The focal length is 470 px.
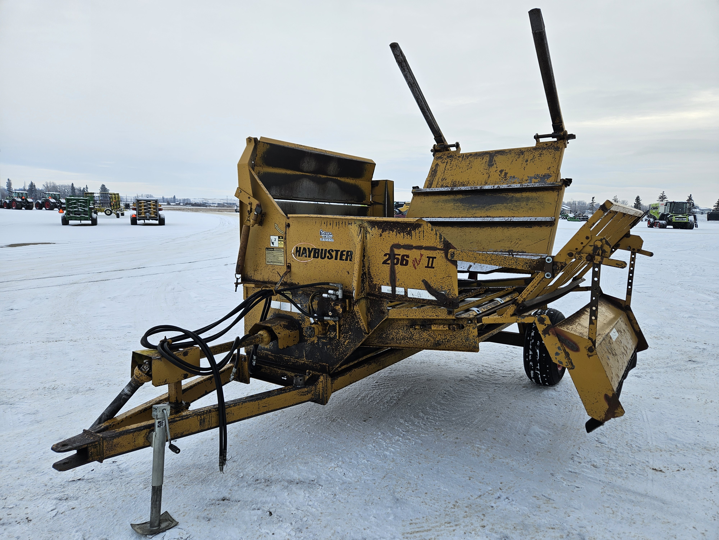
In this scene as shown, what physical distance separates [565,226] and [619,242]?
35197mm

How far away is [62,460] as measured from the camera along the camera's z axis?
2344mm

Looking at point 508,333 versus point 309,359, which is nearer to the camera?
point 309,359

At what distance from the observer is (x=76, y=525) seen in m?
2.53

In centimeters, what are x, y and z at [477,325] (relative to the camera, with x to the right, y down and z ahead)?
(82, 39, 325)

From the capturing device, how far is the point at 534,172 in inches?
192

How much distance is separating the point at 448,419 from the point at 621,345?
1.45 meters

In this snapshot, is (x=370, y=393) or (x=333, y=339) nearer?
(x=333, y=339)

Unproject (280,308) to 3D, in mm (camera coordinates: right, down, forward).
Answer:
(-657, 323, 3889)

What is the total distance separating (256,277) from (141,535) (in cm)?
203

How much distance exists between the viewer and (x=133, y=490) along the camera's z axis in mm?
2859

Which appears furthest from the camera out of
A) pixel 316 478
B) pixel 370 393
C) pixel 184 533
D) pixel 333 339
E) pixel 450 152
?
pixel 450 152

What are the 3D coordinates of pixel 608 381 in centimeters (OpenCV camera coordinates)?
(149, 67, 281)

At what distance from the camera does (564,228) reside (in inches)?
1280

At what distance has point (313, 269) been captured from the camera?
3.61m

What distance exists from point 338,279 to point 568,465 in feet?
6.64

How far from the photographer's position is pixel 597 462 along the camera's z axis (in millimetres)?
3191

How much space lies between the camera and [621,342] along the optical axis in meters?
3.59

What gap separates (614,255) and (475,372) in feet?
46.4

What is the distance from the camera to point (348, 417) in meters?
3.88

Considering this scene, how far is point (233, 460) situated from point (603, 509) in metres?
2.33

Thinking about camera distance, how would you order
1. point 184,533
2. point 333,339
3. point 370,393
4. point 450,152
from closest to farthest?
1. point 184,533
2. point 333,339
3. point 370,393
4. point 450,152
